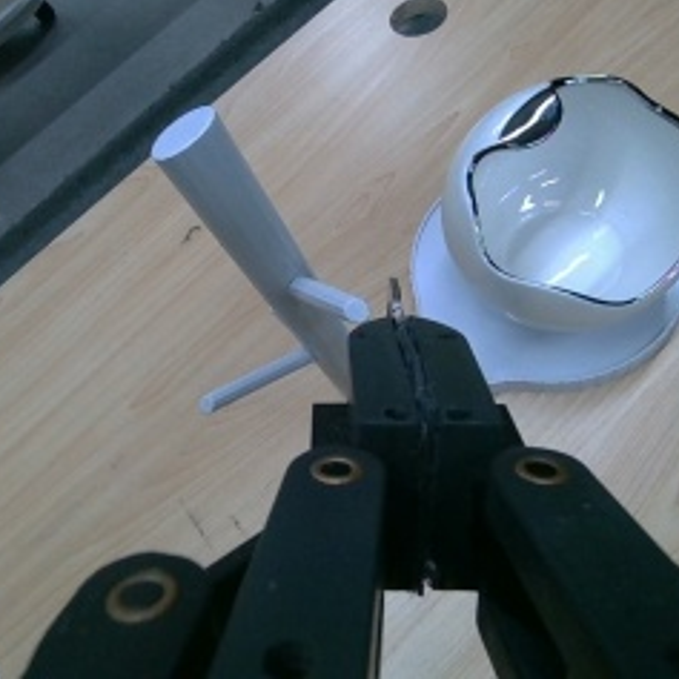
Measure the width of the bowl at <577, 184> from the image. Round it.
Approximately 0.13 m.
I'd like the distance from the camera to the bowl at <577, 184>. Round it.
Approximately 0.38 m.
